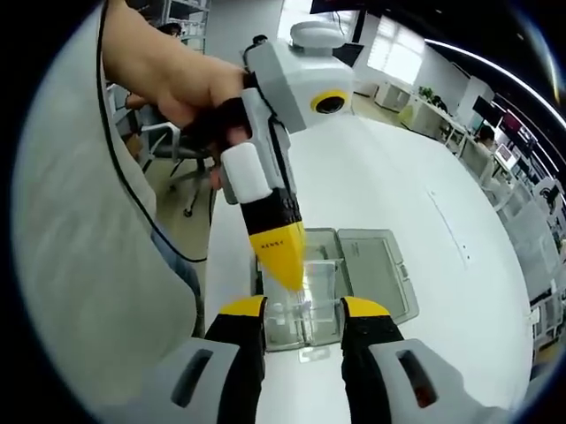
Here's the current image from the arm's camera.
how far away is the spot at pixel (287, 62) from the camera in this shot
8.4 centimeters

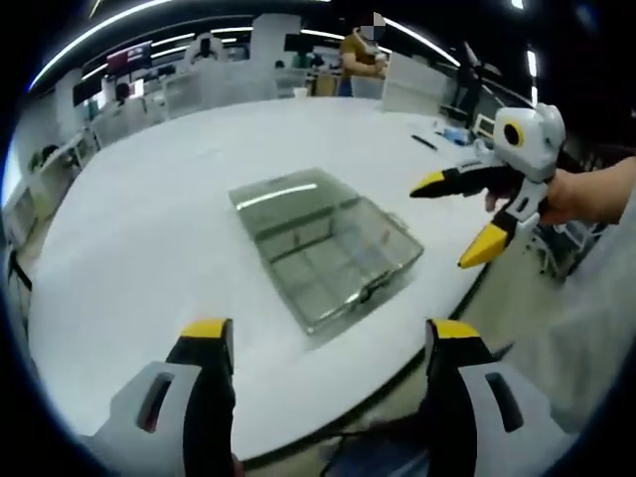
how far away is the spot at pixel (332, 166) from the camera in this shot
44.2 centimeters

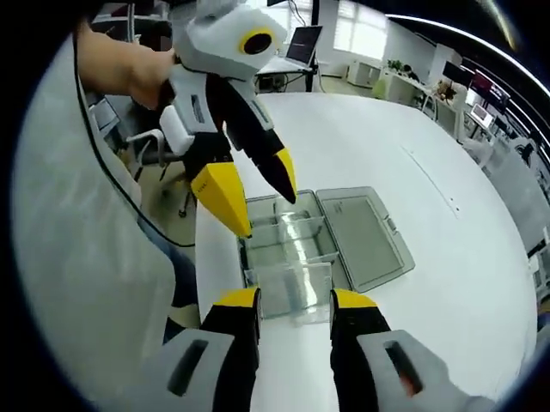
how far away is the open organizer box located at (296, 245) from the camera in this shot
26.8 centimeters

